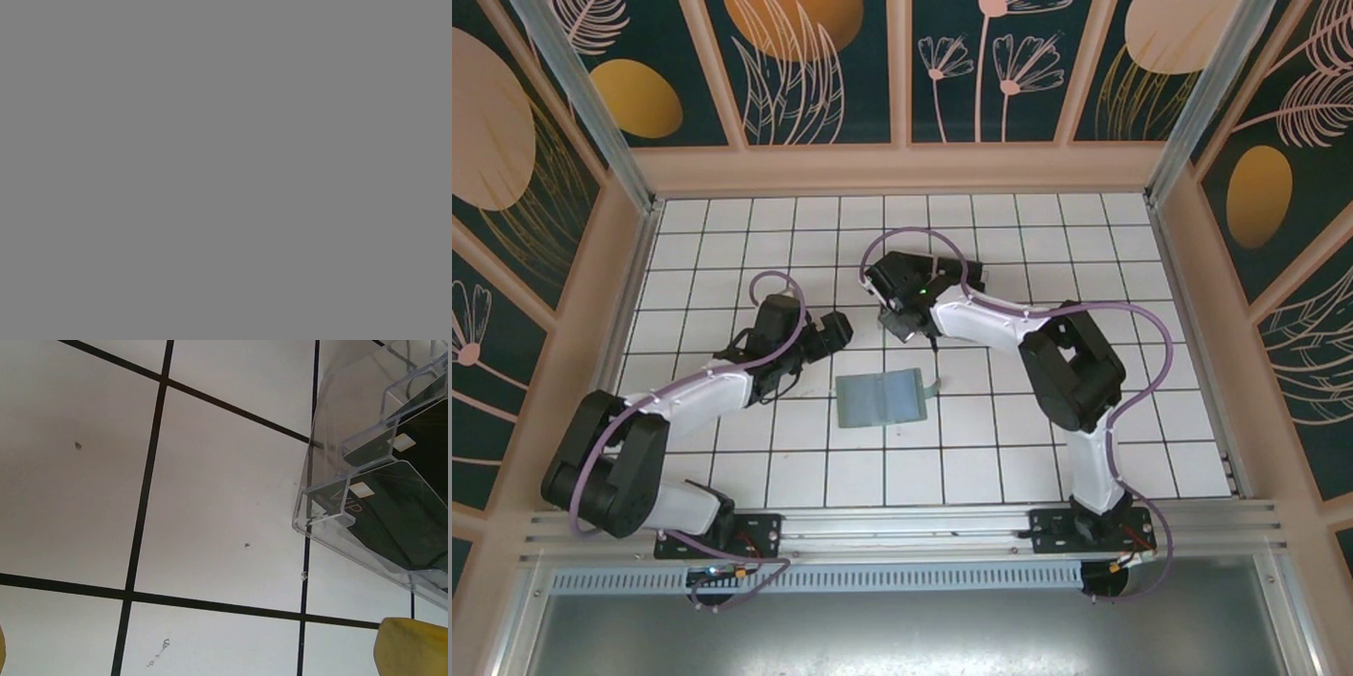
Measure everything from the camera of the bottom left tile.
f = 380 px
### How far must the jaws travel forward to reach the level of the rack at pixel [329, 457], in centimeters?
13.3 cm.

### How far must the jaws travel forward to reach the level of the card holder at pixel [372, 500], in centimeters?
10.5 cm.

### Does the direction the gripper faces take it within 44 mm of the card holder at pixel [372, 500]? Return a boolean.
False

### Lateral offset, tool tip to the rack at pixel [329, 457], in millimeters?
Roughly 80 mm right.

